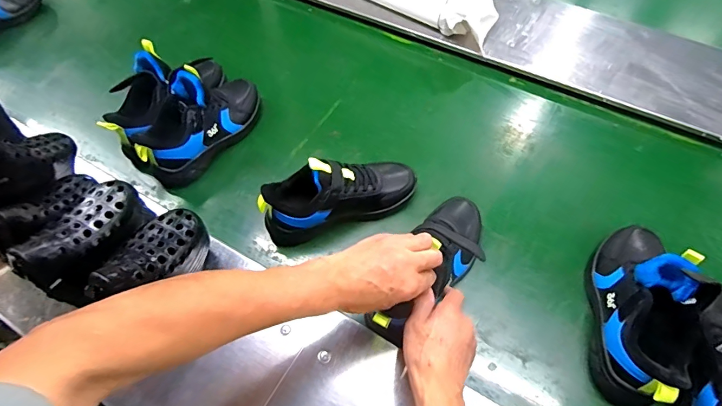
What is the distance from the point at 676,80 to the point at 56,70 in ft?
4.005

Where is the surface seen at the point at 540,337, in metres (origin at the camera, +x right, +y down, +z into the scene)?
(0.245, 0.183, 0.540)

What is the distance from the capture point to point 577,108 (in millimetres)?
749

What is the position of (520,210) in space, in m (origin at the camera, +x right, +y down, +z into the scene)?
(0.260, 0.013, 0.648)

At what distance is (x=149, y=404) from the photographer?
18.74 inches

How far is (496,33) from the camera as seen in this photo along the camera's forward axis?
0.808 meters

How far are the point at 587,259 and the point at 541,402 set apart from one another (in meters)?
0.217

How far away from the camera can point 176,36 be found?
913mm

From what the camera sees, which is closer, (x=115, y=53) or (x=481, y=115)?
(x=481, y=115)

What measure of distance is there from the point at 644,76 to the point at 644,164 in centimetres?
18.7

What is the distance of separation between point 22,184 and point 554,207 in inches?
30.26

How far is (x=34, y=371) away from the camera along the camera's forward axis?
26.1 cm

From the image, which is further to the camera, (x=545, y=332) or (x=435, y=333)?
(x=545, y=332)

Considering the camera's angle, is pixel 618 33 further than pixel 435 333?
Yes

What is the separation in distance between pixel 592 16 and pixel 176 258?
0.925 metres

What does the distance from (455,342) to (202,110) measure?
1.676 feet

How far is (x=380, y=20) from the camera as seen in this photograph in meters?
0.891

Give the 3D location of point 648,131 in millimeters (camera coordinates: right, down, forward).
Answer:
(515, -128, 716)

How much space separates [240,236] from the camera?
0.640 meters

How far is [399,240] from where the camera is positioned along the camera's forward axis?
44.3 cm

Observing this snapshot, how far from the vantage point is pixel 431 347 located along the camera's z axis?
417 millimetres

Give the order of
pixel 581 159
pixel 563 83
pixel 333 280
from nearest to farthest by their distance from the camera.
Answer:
pixel 333 280
pixel 581 159
pixel 563 83

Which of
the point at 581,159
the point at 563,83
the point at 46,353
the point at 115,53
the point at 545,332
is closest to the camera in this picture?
the point at 46,353
